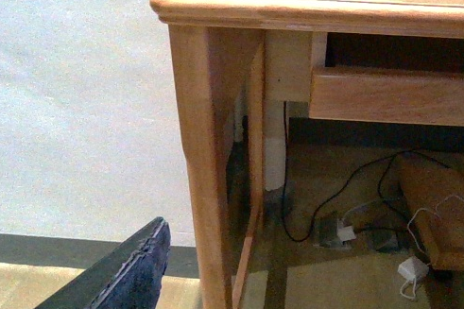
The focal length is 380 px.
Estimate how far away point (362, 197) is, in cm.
124.8
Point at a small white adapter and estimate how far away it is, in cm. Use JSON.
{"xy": [414, 270], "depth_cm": 98.9}
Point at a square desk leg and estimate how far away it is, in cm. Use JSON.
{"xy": [214, 60], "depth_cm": 37.3}
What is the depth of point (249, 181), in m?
1.040
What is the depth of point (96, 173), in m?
0.789
